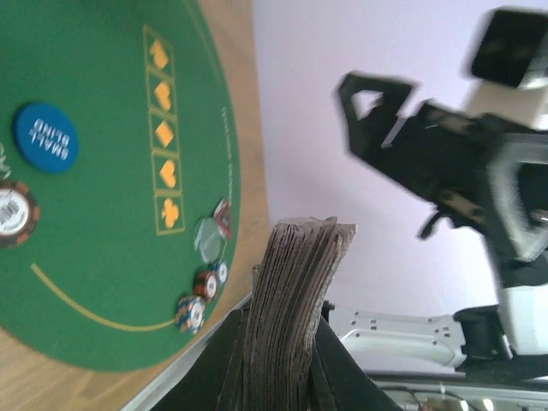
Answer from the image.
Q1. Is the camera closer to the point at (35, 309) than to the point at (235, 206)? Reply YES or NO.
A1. YES

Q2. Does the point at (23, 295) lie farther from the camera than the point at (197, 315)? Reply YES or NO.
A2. NO

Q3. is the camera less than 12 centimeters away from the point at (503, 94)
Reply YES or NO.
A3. NO

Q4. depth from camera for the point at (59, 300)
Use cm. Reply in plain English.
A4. 23.6 centimeters.

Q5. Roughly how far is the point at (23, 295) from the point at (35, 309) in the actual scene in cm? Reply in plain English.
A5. Best guess: 1.3 centimeters.

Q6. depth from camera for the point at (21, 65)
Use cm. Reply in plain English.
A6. Roughly 22.0 centimeters.

